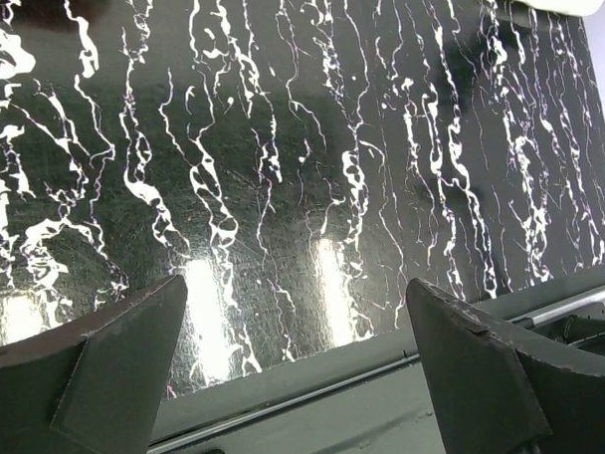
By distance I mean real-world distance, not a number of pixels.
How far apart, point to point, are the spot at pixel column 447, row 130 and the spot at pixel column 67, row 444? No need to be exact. approx 52 cm
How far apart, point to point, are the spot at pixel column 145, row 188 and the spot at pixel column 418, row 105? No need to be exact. approx 34 cm
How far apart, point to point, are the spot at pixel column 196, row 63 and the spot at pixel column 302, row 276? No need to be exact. approx 23 cm
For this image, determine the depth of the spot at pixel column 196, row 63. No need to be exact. Close to 37 cm.
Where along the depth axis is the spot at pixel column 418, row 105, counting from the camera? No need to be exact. Depth: 49 cm.
